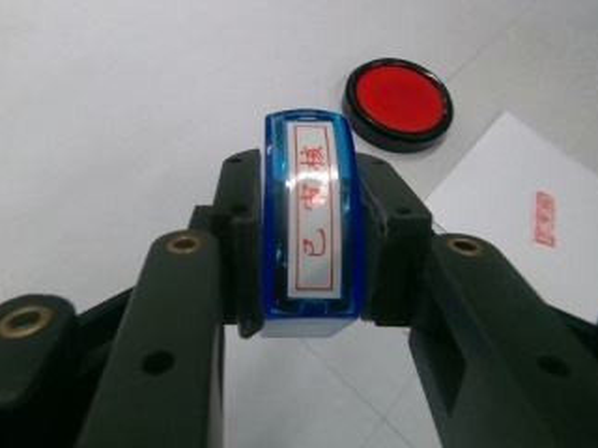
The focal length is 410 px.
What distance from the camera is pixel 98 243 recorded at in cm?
19.5

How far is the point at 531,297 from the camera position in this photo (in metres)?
0.068

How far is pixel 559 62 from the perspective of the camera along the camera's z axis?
0.314 metres

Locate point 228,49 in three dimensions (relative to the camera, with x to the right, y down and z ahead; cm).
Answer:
(-4.8, -11.8, 27.1)

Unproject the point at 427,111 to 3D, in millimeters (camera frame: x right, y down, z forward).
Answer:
(78, -69, 254)

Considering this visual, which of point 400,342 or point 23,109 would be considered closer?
point 400,342

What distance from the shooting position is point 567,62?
0.315 metres

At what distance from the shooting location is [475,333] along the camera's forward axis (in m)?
0.063

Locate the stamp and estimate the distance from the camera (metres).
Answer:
(309,224), 0.097 metres

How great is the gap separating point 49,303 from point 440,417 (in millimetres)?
71

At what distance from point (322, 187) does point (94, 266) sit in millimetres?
141

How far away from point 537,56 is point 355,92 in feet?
0.532

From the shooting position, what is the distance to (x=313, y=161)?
10.2 centimetres

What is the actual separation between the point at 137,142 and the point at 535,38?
1.010ft

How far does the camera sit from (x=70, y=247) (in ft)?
0.630

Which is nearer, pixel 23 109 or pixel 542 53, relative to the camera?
pixel 23 109

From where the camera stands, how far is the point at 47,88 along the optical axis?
0.234 metres

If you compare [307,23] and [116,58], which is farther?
[307,23]
